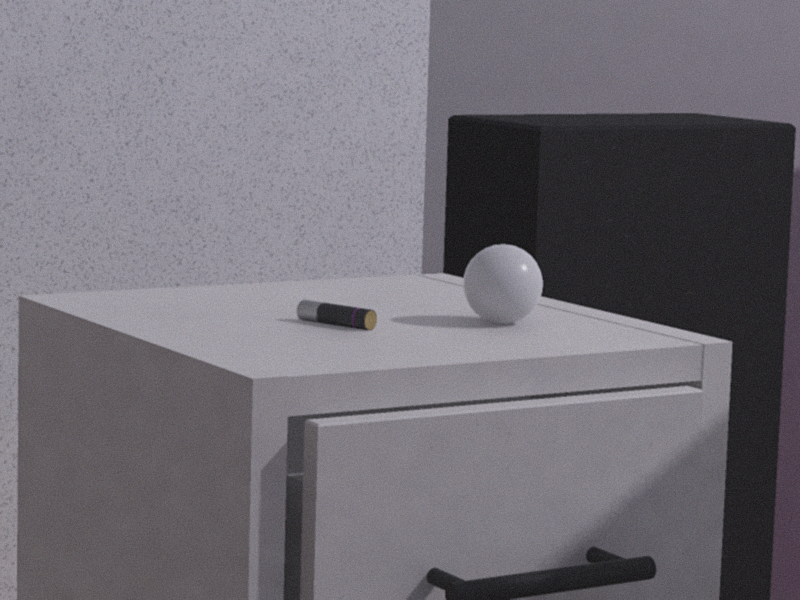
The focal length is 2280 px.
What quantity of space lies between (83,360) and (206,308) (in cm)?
7.7

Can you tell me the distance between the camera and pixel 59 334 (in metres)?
1.147

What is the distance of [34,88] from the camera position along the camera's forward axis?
5.873ft

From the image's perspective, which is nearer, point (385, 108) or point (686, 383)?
point (686, 383)

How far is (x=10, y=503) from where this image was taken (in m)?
1.828

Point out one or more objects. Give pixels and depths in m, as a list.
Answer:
- battery (337, 315): 1.118 m

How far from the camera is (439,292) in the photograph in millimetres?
1253

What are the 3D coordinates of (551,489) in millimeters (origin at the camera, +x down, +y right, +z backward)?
(87, 70, -1049)

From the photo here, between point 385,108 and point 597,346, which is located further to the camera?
point 385,108

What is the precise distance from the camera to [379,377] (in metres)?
1.006

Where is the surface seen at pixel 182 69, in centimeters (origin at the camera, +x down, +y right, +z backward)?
(-18.8, -17.7, -185.4)

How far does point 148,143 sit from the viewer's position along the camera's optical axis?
72.72 inches

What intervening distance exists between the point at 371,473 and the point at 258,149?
93.2 cm

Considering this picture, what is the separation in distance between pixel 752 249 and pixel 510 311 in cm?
128.6

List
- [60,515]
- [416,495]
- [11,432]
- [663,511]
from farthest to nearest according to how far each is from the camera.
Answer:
[11,432] → [60,515] → [663,511] → [416,495]

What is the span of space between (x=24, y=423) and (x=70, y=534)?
0.250 feet

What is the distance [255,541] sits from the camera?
983mm

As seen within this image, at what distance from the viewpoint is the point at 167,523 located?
1051 millimetres
